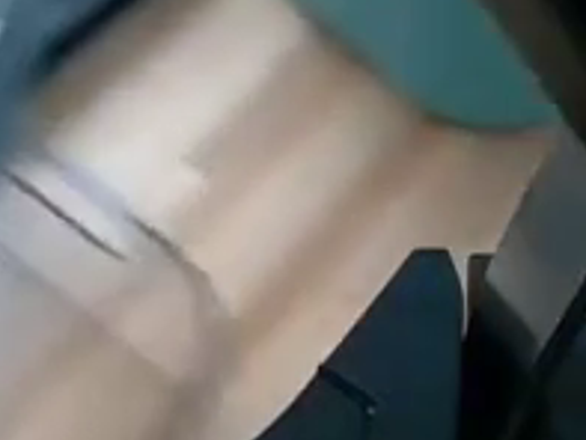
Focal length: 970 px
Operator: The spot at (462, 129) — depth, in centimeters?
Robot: Estimated at 37.9 centimeters.
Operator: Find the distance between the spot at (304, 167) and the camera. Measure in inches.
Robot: Its depth is about 14.8 inches.
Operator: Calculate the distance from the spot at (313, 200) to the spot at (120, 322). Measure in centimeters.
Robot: Straight line: 8.3 centimeters.
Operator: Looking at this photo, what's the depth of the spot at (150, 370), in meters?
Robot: Its depth is about 0.343 meters.
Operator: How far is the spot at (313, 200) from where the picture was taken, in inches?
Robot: 14.5 inches, roughly.
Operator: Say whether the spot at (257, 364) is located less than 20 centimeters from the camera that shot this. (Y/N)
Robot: N
